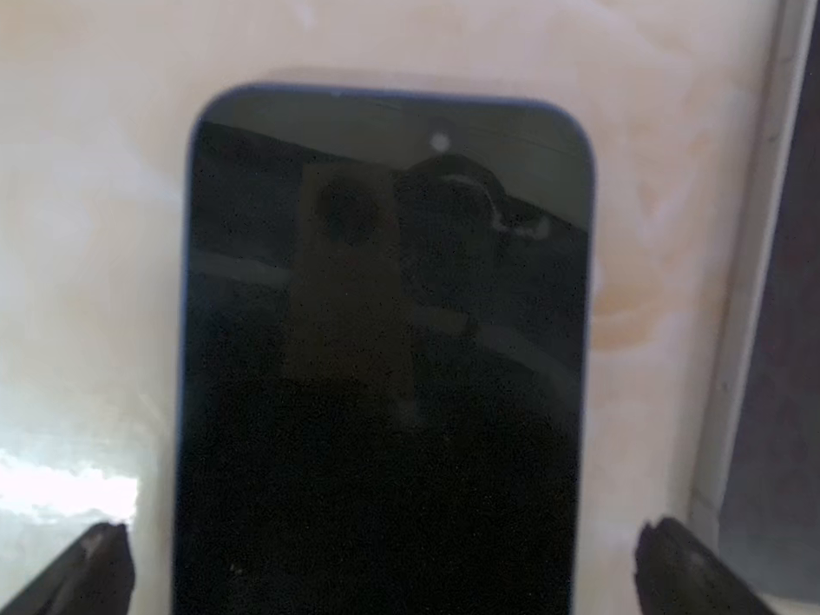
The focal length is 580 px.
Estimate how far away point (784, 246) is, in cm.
10.7
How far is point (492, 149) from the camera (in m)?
0.103
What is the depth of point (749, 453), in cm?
10.7
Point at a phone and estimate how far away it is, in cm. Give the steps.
Pixel: (389, 236)
Edges: (179, 411), (582, 428)
Size in pixels = √((582 − 179)² + (428 − 411)²) = 403 px
Physical size ≈ 7.1 cm
Depth = focal length × physical size ÷ size in pixels = 580 × 7.1 ÷ 403 = 10.2 cm
